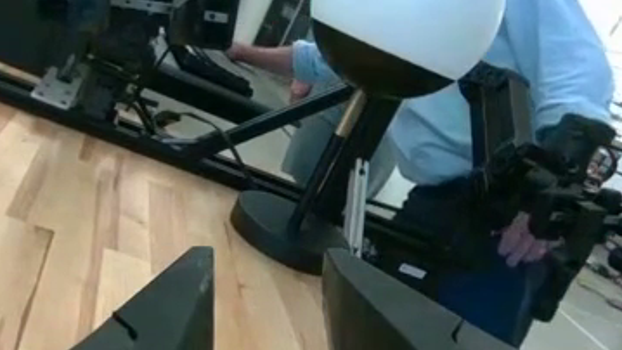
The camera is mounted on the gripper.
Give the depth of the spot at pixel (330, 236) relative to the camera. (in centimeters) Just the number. 68.8
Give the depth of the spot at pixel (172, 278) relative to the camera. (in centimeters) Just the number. 8.7
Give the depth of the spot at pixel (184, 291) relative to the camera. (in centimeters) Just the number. 8.3
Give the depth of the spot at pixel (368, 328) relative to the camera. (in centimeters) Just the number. 8.4
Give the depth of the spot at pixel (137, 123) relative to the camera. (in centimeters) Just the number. 77.6
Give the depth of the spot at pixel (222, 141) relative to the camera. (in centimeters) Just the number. 80.4
